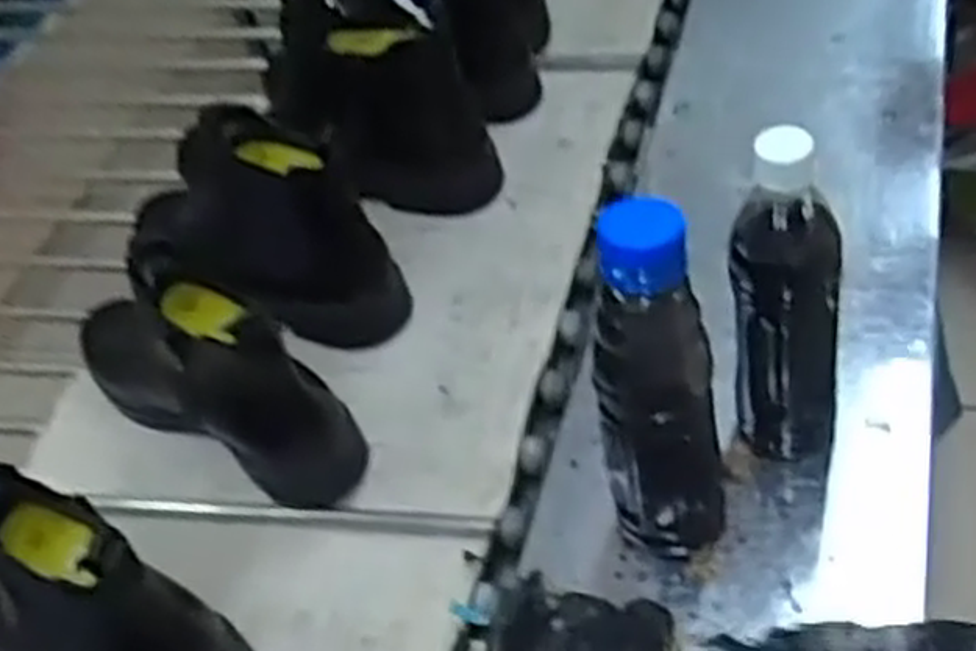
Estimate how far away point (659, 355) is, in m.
0.569
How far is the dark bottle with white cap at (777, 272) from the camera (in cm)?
64.4
